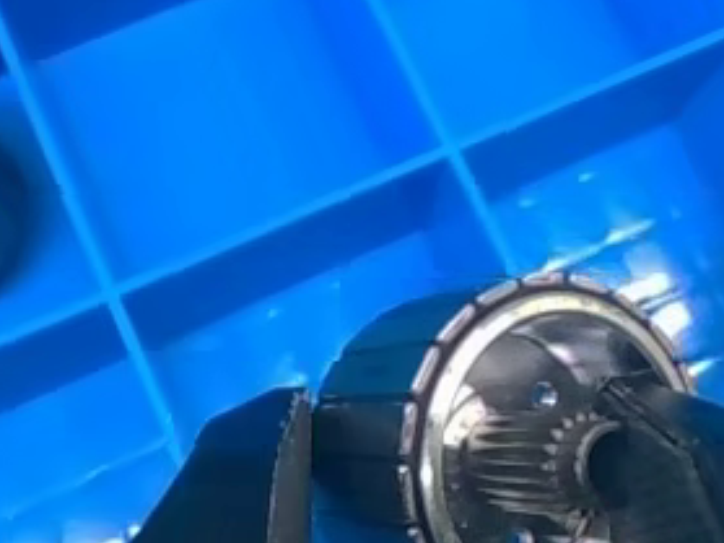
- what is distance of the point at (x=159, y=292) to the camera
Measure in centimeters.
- 14.2 centimeters.
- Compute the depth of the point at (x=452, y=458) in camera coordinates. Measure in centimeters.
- 9.7 centimeters.
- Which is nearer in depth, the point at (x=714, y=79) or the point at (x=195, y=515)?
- The point at (x=195, y=515).
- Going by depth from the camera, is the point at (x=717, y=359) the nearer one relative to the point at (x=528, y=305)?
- No.
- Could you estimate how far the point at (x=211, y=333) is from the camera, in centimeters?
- 16.3 centimeters.
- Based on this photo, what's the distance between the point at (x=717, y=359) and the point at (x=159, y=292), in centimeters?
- 9.3 centimeters.
